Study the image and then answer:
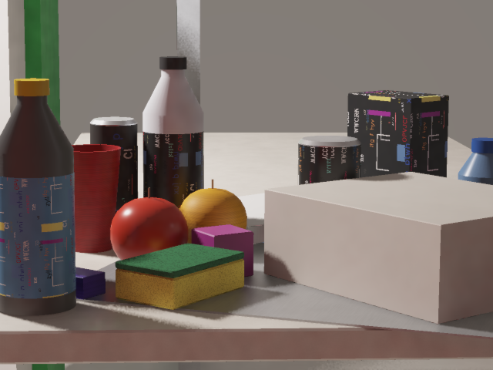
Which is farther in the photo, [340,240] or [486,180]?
[486,180]

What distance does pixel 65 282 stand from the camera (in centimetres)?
108.7

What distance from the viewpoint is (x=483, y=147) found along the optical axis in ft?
4.32

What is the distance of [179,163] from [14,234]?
1.098 feet

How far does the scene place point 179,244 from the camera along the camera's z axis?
4.044ft

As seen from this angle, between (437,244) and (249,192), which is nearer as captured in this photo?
(437,244)

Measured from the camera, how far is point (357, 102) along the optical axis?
1.43m

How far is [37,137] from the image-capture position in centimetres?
106.2

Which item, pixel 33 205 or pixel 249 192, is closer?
pixel 33 205

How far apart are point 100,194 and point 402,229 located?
38.3cm

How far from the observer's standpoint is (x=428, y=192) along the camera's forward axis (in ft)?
3.97

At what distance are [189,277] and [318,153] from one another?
250 mm

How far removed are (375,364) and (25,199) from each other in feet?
7.63

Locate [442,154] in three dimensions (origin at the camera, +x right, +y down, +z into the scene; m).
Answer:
(0.221, -0.034, 1.421)

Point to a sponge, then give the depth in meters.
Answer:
[179, 275], 1.098 meters

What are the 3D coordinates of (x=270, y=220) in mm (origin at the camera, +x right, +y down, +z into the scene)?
(24, 34, 1221)

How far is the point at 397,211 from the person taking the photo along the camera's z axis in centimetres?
110.3

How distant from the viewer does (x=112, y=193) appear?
134.1 centimetres
